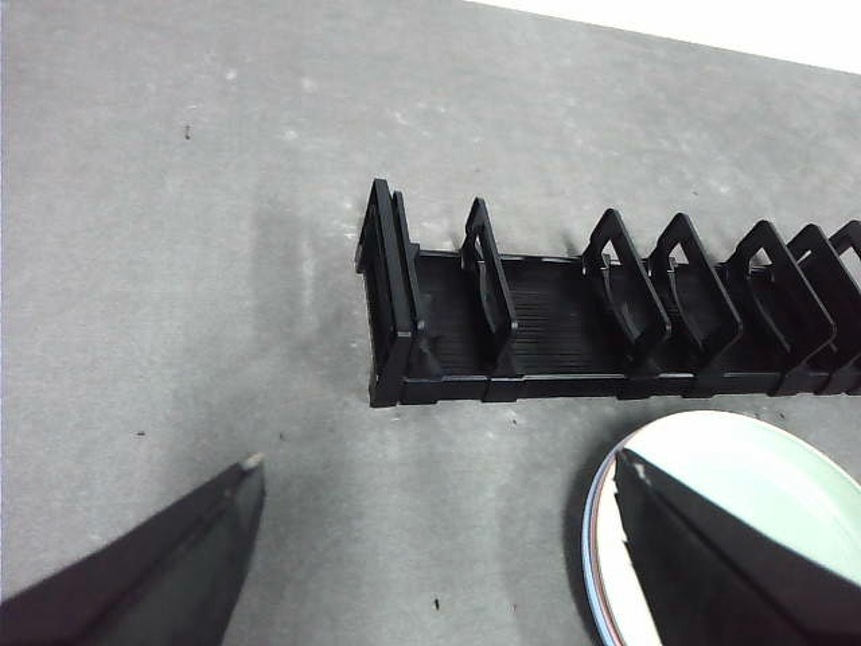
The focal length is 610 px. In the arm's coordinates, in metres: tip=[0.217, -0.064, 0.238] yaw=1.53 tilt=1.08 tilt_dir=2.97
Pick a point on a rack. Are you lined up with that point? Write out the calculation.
Rack: pixel (392, 296)
Spot straight below the gripper: below the image
Error right in the image ~ 0.003 m
Error up in the image ~ 0.165 m
Image right, in the arm's axes = (cos(yaw), sin(yaw)) = (cos(1.53), sin(1.53)) = (0.041, 0.999)
Image up, in the arm's axes = (-sin(yaw), cos(yaw)) = (-0.999, 0.041)
Move = error right * image right + error up * image up = 0.003 * (0.041, 0.999) + 0.165 * (-0.999, 0.041) = (-0.165, 0.010) m
Target = tip + move = (0.217, -0.064) + (-0.165, 0.010) = (0.052, -0.054) m
Distance to move = sqrt((-0.165)**2 + 0.010**2) = 0.165 m
Lined up (within 0.02 m)? 0.165 >= 0.02, so no
